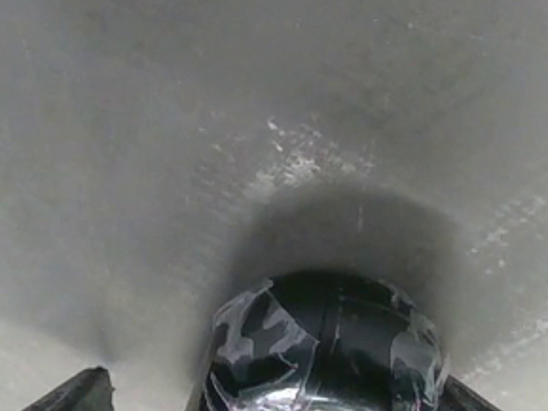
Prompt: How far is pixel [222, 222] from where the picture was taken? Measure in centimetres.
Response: ~12.2 cm

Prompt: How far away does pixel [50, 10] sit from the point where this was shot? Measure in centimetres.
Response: ~9.9 cm

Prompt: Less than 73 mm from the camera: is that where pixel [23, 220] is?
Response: no

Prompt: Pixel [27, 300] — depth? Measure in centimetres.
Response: ~14.1 cm

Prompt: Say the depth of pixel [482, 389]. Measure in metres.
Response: ~0.146 m

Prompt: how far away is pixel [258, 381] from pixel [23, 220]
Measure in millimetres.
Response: ~48 mm

